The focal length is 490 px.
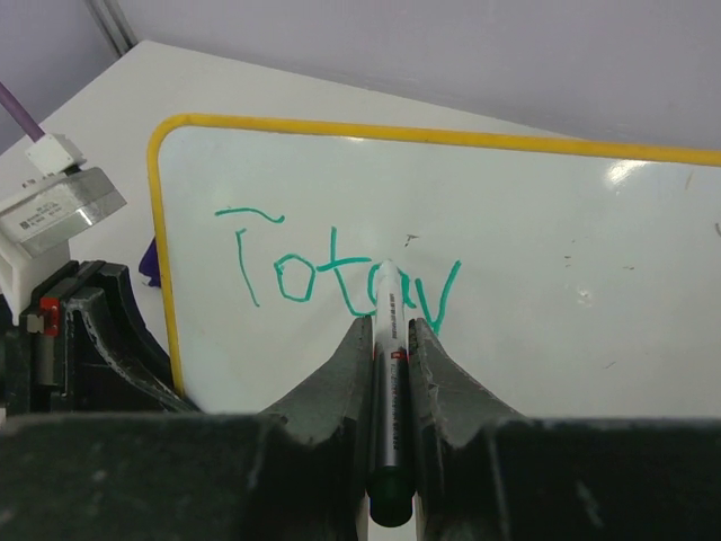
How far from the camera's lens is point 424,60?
585 millimetres

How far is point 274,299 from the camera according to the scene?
0.260 meters

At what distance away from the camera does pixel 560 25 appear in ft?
1.579

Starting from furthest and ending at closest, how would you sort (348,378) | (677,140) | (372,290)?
(677,140) > (372,290) > (348,378)

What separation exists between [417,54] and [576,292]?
0.459 metres

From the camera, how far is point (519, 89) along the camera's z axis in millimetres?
556

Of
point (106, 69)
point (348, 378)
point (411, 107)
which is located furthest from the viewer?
point (106, 69)

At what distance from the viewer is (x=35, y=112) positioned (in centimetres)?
72.1

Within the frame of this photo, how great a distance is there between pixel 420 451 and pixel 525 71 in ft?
1.805

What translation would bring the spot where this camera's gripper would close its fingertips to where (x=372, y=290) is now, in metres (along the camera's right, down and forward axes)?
(-0.004, -0.008, 0.093)

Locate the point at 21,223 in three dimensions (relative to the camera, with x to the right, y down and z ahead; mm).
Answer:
(-152, -21, 231)

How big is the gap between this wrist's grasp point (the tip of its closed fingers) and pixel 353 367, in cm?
4.9

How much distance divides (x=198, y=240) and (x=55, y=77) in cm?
64.8

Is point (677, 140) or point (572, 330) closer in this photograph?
point (572, 330)

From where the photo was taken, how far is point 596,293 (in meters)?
0.211

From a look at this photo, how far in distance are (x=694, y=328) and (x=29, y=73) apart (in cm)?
83.6

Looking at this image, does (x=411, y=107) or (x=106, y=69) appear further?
(x=106, y=69)

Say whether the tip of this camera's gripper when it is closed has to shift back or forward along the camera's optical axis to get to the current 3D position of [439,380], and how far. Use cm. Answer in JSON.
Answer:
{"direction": "back", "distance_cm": 5.5}

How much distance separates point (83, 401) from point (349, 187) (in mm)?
181

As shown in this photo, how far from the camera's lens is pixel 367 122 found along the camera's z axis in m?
0.603

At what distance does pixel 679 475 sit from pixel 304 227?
0.220m

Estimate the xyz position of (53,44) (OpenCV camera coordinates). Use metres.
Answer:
(-0.432, -0.320, 0.720)

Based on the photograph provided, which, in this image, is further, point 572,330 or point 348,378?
point 572,330

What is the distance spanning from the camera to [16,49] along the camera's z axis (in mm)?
681

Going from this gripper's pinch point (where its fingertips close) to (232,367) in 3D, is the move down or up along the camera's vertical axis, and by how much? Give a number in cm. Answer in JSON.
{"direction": "down", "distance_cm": 3.8}

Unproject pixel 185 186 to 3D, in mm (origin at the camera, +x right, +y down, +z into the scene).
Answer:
(-88, -42, 254)

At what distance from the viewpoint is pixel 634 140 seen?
53.8 cm
